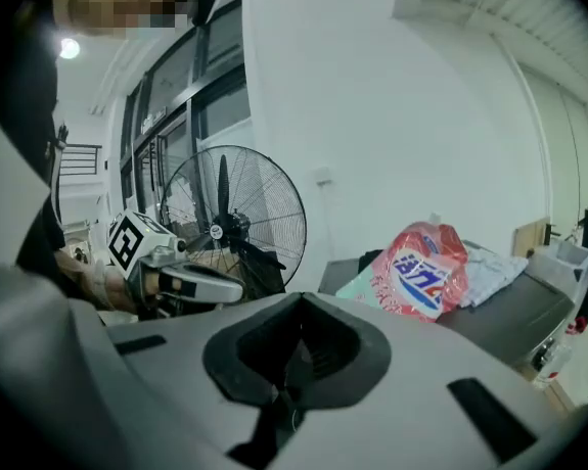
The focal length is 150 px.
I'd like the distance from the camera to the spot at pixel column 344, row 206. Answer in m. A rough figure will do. roughly 0.82 meters
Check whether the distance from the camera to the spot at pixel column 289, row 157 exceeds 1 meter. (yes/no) no
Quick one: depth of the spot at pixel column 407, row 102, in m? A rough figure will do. roughly 0.54 meters
